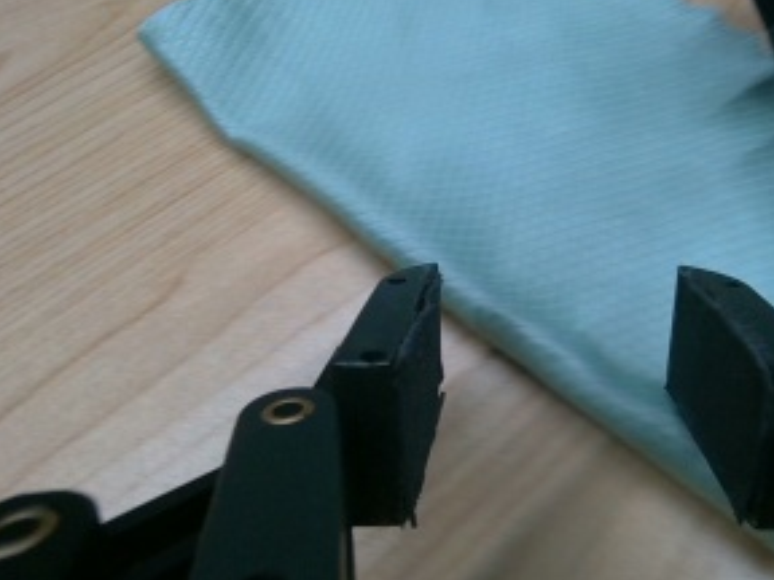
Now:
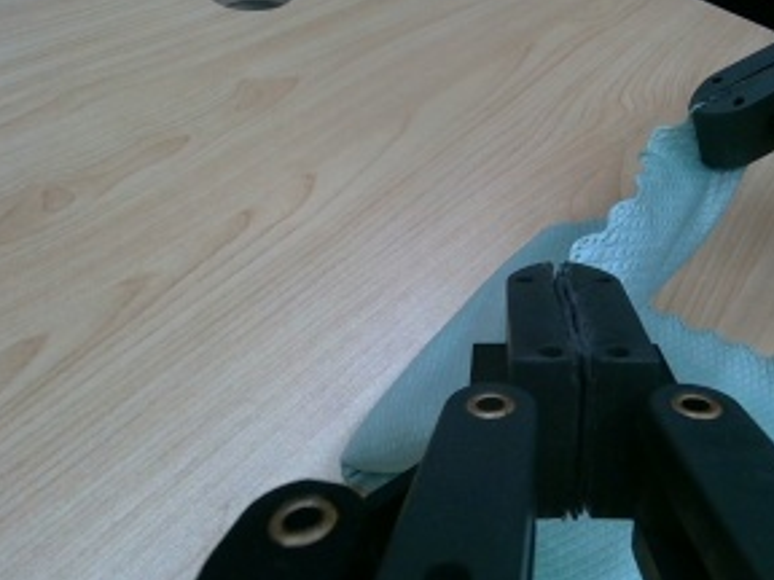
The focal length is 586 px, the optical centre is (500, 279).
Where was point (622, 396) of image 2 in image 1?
on the gripper
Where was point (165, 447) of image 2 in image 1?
[127, 184]
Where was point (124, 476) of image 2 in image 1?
[76, 212]
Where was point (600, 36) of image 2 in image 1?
out of view
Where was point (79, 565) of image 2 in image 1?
[11, 303]
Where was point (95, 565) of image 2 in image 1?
[29, 305]
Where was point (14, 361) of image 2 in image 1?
out of view
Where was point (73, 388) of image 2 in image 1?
[32, 112]
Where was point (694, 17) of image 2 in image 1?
out of view
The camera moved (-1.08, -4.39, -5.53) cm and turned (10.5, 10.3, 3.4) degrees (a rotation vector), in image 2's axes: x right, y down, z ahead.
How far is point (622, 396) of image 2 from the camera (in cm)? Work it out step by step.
In image 1: it moves with the camera, so can't triangulate
Estimated depth ~ 7.7 cm
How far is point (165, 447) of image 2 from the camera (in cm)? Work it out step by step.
In image 1: (127, 184)
Lens distortion: small
With the camera's turn undone = (127, 184) rotated by (-10.5, -10.3, -3.4) degrees = (-40, 315)
Shift in x = -40 - 165 = -205 px
Pixels from centre = -40 - 500 = -540 px
Depth = (focal length * move right - pixels from centre * move ahead) / shift = (586 * (-1.08) - (-540) * (-5.53)) / (-205) = (-632.88 - 2986.2) / (-205) = -3619.08 / (-205) = 17.7 cm
